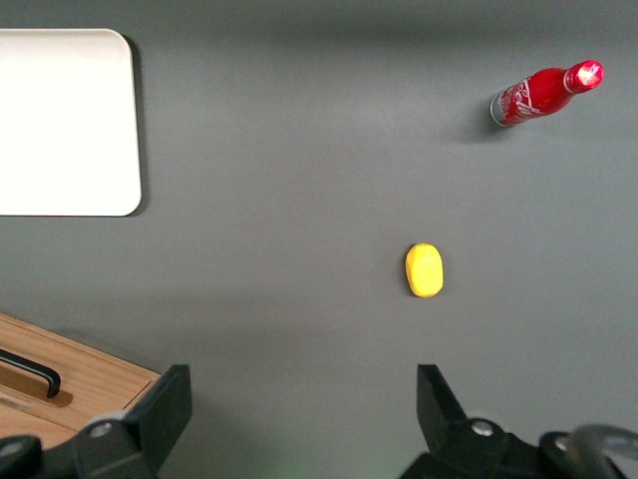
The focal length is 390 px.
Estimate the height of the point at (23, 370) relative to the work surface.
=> ~106 mm
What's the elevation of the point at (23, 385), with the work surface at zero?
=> ~119 mm
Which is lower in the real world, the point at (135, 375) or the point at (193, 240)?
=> the point at (193, 240)
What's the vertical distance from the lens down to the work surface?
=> ~577 mm
